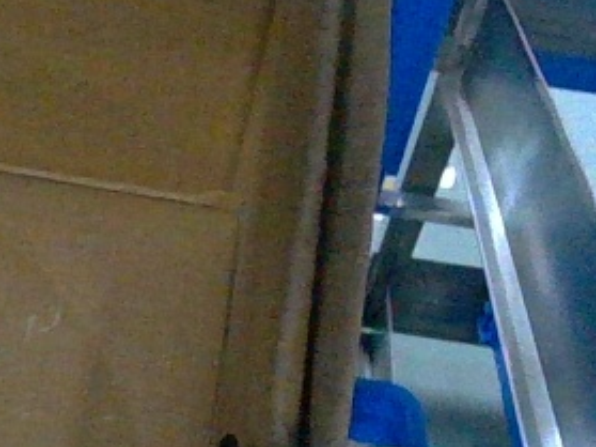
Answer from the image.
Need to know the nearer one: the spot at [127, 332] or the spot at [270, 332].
spot at [270, 332]
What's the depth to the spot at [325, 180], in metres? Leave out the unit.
0.088
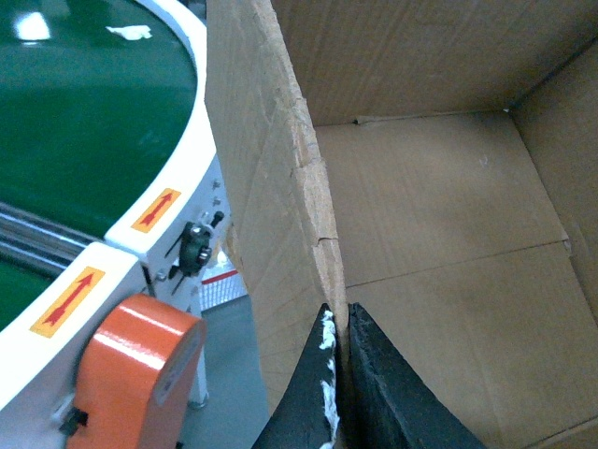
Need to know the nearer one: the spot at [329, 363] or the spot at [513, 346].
spot at [329, 363]
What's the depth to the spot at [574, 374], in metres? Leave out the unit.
0.305
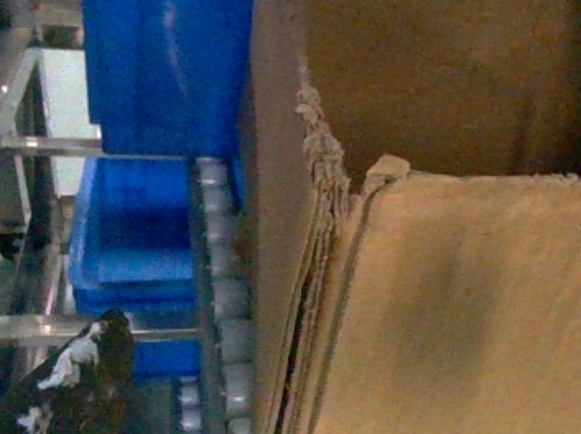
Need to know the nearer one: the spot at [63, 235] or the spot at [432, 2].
spot at [432, 2]
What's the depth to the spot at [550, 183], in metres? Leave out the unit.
0.191
